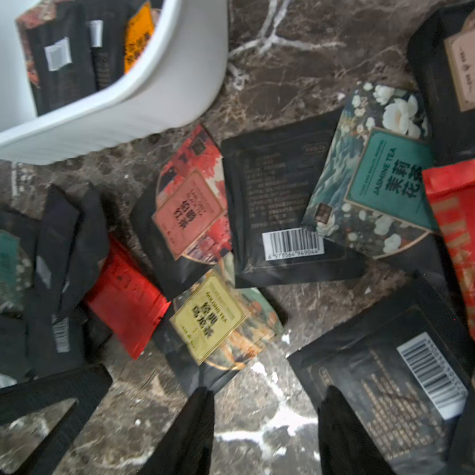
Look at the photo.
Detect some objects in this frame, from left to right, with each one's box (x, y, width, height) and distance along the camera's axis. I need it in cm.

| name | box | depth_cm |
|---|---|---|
| black tea packet | [23, 289, 63, 89] | 23.3 |
| black tea packet | [26, 2, 71, 113] | 20.5 |
| black tea packet | [34, 185, 46, 131] | 22.4 |
| black tea packet | [58, 184, 52, 135] | 20.2 |
| black tea packet | [72, 305, 41, 58] | 22.2 |
| black tea packet | [74, 0, 55, 91] | 18.9 |
| red tea packet | [85, 236, 85, 123] | 19.8 |
| black tea packet | [221, 110, 144, 178] | 16.2 |

